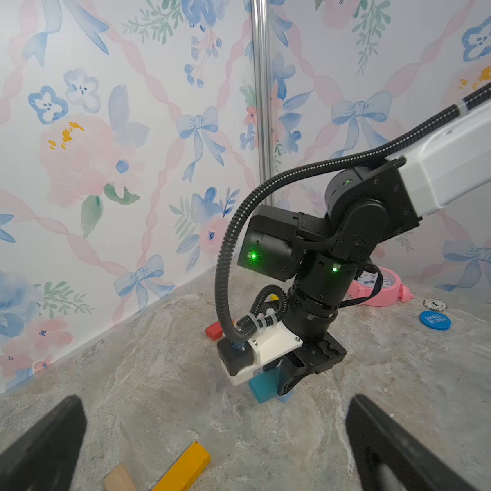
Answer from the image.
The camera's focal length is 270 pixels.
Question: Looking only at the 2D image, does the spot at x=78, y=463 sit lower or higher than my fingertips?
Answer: In the 2D image, the spot at x=78, y=463 appears lower than the fingertips.

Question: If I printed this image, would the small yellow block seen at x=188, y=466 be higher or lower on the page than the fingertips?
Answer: In the image, the small yellow block seen at x=188, y=466 appears lower than the fingertips.

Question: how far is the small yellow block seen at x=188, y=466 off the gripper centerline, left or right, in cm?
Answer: Lining my fingers up with the small yellow block seen at x=188, y=466 takes a sideways move of 3.8 centimeters to the left.

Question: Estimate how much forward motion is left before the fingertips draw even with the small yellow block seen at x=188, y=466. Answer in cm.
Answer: Moving straight along its axis, the tool tip reaches the level of the small yellow block seen at x=188, y=466 after 14.2 centimeters.

